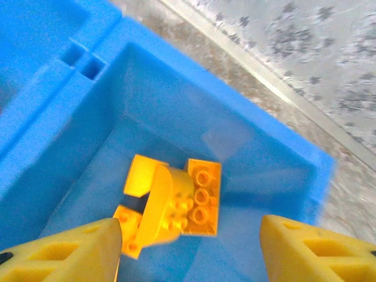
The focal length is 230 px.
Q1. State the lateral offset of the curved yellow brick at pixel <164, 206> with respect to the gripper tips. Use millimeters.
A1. left by 18

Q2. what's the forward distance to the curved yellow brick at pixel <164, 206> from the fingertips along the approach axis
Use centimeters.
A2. 6.3

